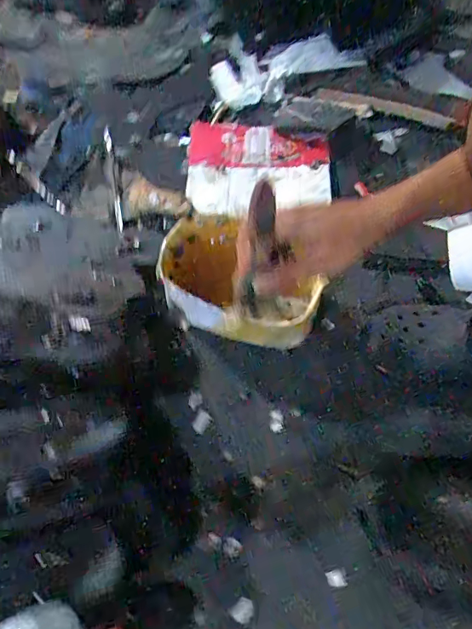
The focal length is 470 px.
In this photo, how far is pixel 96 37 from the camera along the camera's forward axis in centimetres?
52.3

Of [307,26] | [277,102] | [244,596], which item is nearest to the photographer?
[244,596]

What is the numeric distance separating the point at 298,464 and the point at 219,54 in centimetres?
72.4

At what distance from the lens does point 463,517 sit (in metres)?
0.491

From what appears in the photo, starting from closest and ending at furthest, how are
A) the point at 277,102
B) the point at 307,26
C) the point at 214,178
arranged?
the point at 214,178 → the point at 277,102 → the point at 307,26

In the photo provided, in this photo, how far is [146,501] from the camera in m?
0.524

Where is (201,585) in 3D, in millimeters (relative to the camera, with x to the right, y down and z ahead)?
(-36, 281, 490)

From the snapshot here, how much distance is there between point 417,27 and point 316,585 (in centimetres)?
83.3

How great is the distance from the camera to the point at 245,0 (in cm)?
79.0

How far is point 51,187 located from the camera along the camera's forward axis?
0.798 metres

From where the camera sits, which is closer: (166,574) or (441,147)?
(166,574)

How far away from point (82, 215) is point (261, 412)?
0.410m

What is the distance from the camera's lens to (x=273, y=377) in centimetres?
58.3

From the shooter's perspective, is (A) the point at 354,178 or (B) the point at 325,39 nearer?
(A) the point at 354,178

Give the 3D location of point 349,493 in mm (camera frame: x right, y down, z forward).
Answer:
(129, 204, 536)

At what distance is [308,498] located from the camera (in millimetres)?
540

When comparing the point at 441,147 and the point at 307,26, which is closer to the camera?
the point at 441,147

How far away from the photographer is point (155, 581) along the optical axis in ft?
1.597

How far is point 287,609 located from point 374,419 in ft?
0.734

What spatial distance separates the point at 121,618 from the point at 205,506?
13.2 centimetres

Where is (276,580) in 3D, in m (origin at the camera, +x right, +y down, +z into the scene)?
(0.043, 0.281, 0.498)

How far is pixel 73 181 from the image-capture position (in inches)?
31.74

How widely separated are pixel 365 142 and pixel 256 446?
1.687 ft
